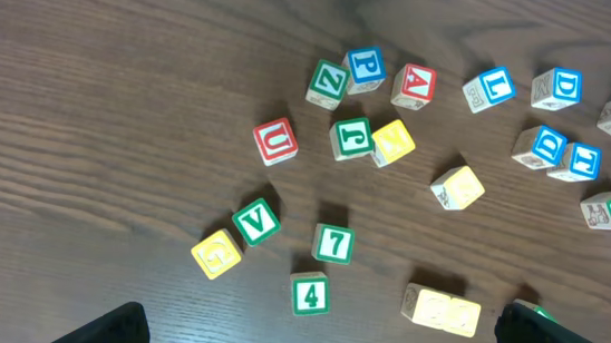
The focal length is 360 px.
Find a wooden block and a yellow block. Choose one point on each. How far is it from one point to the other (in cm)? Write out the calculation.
Wooden block: pixel (216, 253), depth ≈ 29.3 cm
Yellow block: pixel (395, 144), depth ≈ 31.8 cm
Gap in the image plane ≈ 17.5 cm
Depth gap = 31.8 − 29.3 = 2.5 cm
Straight-line distance = √(gap in the image plane² + depth gap²) = √(17.5² + 2.5²) = 17.7 cm
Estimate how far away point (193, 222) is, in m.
0.321
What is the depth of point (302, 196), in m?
0.335
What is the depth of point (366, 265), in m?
0.341
